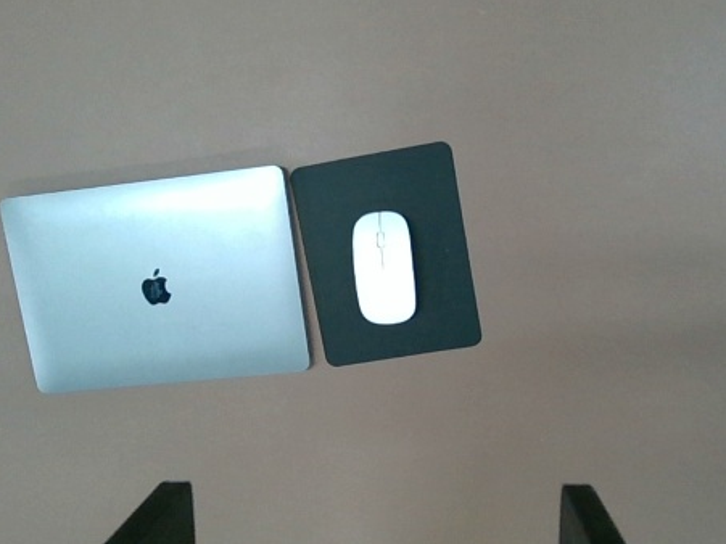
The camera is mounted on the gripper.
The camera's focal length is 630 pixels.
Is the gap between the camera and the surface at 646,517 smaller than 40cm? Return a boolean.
false

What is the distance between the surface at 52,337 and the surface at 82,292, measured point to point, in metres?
0.063m

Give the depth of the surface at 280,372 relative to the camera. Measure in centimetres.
66.4cm

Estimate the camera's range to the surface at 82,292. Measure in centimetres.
67.8cm

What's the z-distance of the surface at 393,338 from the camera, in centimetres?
64.4cm

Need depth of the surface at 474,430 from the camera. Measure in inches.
25.5in

